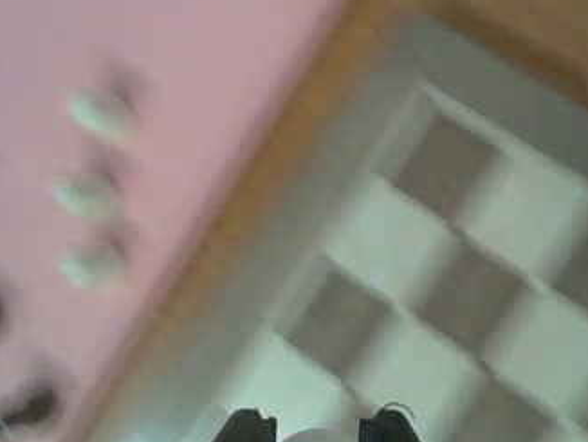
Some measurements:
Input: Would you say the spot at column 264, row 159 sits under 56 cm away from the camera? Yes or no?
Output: yes
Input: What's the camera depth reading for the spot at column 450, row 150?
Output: 22.3 cm
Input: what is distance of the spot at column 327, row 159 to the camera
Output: 23.2 cm
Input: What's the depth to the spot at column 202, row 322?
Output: 23.9 cm
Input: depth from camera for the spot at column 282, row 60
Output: 25.7 cm
